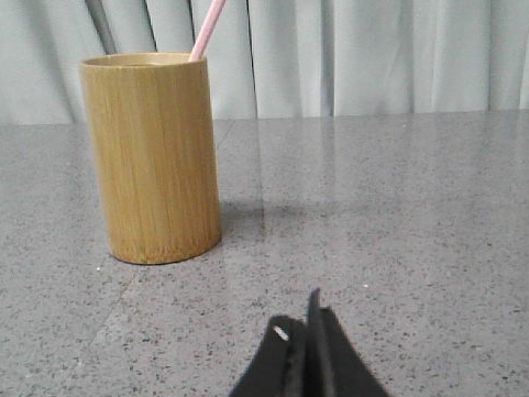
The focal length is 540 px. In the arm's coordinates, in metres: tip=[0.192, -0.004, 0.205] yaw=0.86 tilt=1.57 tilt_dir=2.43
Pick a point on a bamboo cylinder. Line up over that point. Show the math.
Bamboo cylinder: at (153, 158)
Where the gripper would land: below the picture
Offset right in the picture ≈ -0.094 m
Offset up in the picture ≈ 0.230 m
Picture right, in the arm's axes = (cos(yaw), sin(yaw)) = (cos(0.86), sin(0.86)) = (0.652, 0.758)
Picture up, in the arm's axes = (-sin(yaw), cos(yaw)) = (-0.758, 0.652)
Move = offset right × picture right + offset up × picture up = -0.094 × (0.652, 0.758) + 0.230 × (-0.758, 0.652) = (-0.236, 0.079) m
Target = tip + move = (0.192, -0.004) + (-0.236, 0.079) = (-0.044, 0.075) m
Length of the move = √((-0.236)² + 0.079²) = 0.249 m
Lined up before moving (within 0.02 m)? 0.249 ≥ 0.02, so no
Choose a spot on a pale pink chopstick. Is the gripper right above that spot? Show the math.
Pale pink chopstick: at (216, 4)
Where the gripper would land: below the picture
Offset right in the picture ≈ -0.047 m
Offset up in the picture ≈ 0.267 m
Picture right, in the arm's axes = (cos(yaw), sin(yaw)) = (cos(0.86), sin(0.86)) = (0.652, 0.758)
Picture up, in the arm's axes = (-sin(yaw), cos(yaw)) = (-0.758, 0.652)
Move = offset right × picture right + offset up × picture up = -0.047 × (0.652, 0.758) + 0.267 × (-0.758, 0.652) = (-0.233, 0.138) m
Target = tip + move = (0.192, -0.004) + (-0.233, 0.138) = (-0.041, 0.134) m
Length of the move = √((-0.233)² + 0.138²) = 0.271 m
Lined up (within 0.02 m)? 0.271 ≥ 0.02, so no
